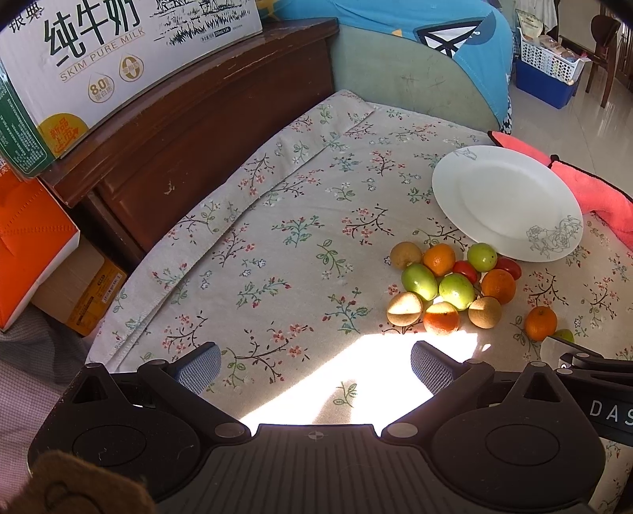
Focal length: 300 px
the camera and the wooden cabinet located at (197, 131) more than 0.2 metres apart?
Yes

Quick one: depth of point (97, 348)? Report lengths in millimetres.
247 millimetres

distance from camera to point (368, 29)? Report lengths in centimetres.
36.6 centimetres

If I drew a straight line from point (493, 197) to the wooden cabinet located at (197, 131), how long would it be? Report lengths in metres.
0.355 metres

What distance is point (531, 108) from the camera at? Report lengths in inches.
42.8 inches

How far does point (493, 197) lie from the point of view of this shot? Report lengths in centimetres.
30.8 centimetres

